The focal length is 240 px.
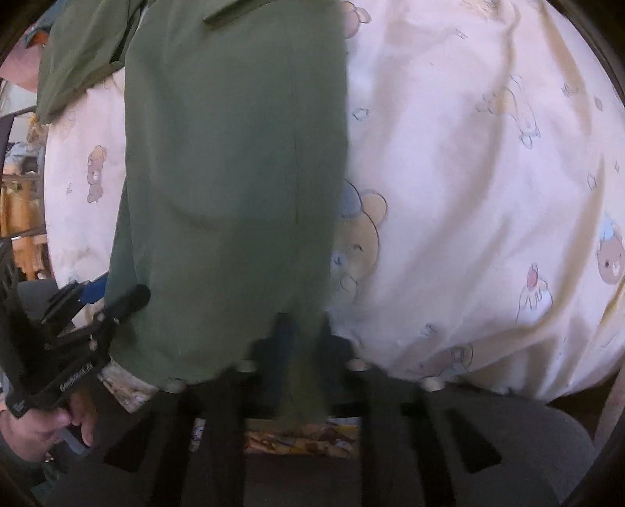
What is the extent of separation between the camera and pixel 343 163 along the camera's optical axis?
4.29 inches

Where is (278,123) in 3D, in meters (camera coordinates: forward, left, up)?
(0.114, 0.013, 0.074)

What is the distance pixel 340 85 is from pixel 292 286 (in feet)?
0.369

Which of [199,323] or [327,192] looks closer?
[327,192]

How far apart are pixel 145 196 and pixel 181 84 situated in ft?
0.293

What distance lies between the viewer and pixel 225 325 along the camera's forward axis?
0.471 ft

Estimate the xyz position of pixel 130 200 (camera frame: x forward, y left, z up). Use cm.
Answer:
(15.7, 14.2, 4.9)

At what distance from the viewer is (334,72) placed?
10.2cm

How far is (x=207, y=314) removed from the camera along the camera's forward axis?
0.146 meters

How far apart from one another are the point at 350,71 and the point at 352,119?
3.4cm

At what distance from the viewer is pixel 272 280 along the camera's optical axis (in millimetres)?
129

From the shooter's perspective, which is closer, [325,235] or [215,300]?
[325,235]

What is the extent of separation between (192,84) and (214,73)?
0.018 m

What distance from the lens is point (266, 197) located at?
12.2 cm

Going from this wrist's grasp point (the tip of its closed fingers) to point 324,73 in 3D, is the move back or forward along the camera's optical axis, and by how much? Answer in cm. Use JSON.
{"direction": "back", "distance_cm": 2.6}

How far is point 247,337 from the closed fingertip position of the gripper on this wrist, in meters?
0.040

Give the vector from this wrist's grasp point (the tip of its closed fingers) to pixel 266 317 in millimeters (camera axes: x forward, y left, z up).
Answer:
(5, 22, 4)

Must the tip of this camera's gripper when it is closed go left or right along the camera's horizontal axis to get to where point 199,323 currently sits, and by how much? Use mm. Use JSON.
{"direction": "left", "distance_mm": 72}

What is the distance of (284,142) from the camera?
11.5 centimetres

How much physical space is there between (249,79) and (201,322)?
0.522ft

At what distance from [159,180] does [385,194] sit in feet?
0.481

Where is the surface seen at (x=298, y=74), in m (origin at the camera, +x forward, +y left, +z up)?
(0.106, 0.003, 0.104)

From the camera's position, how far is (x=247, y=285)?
0.133m

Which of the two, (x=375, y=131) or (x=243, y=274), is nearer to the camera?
(x=375, y=131)

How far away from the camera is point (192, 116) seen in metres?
0.124
